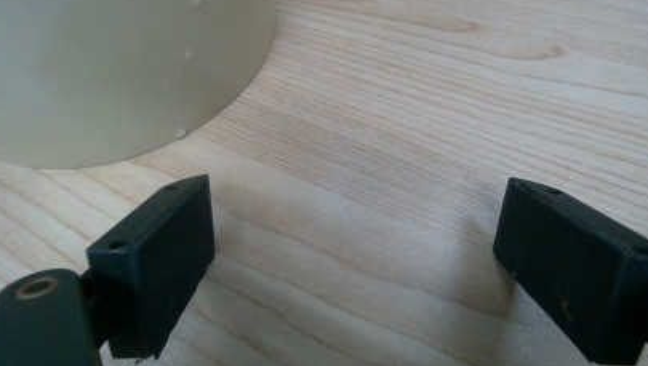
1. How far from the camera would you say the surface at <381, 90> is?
12.7 centimeters.
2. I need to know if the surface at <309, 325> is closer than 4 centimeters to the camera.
No.
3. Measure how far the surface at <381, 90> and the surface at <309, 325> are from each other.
8.4 centimeters.
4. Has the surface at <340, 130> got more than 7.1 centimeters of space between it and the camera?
Yes.
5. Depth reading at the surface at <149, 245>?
6.2 centimeters.
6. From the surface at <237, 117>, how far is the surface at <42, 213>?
6.7 centimeters.
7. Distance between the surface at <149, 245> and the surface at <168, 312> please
1.6 centimeters.
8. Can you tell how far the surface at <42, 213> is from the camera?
10.4 centimeters.
